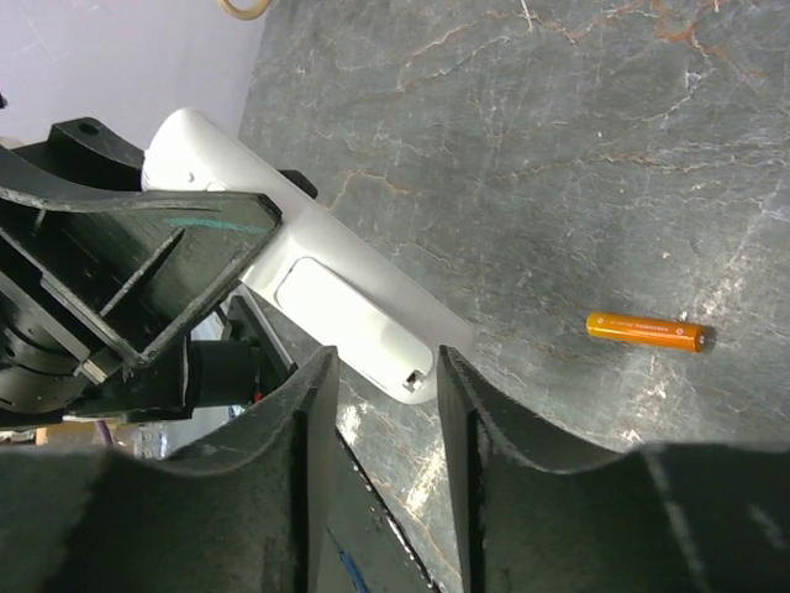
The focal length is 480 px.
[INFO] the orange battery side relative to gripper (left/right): right
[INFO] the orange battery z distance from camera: 17.8 cm
